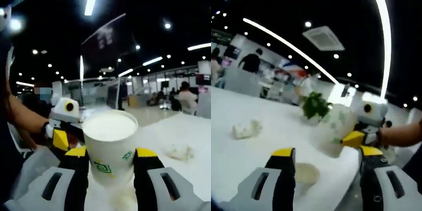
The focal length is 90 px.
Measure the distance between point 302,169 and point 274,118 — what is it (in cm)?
54.5

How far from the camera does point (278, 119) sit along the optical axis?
697 millimetres

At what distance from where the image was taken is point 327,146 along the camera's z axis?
0.429 ft

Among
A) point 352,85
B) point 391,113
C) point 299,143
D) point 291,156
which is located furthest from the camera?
point 352,85

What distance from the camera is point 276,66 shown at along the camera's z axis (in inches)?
183.40

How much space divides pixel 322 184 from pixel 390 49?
225.3 centimetres

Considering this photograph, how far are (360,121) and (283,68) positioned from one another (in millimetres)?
5692

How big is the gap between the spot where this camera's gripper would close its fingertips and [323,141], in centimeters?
1.1

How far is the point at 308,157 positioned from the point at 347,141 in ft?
1.12

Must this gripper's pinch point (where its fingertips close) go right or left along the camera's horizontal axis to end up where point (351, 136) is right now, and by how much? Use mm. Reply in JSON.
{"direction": "right", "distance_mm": 47}

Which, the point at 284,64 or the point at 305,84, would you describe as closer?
the point at 305,84

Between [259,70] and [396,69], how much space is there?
5879 millimetres

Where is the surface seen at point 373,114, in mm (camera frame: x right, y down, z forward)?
(144, 22, 206)

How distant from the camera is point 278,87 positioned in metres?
2.81

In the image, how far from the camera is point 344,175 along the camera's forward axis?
325 mm

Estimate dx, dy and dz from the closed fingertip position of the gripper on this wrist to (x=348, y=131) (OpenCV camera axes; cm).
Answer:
(4.2, -1.3, 1.4)

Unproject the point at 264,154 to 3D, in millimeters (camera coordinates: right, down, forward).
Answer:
(-205, 187, 285)

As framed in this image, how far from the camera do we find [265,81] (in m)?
4.32

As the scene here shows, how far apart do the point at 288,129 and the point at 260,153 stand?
1.064 feet

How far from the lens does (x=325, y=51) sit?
3442 mm

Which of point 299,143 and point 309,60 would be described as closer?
point 299,143

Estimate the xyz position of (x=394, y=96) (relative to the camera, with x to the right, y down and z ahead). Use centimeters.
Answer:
(413.9, -49.9, 367.0)

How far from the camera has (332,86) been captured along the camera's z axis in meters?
6.08

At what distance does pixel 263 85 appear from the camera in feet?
8.49

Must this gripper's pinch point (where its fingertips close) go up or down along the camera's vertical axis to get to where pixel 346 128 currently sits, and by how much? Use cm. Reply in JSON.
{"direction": "up", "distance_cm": 1.9}

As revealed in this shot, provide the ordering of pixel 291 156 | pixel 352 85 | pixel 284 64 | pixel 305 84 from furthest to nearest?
pixel 352 85, pixel 284 64, pixel 305 84, pixel 291 156
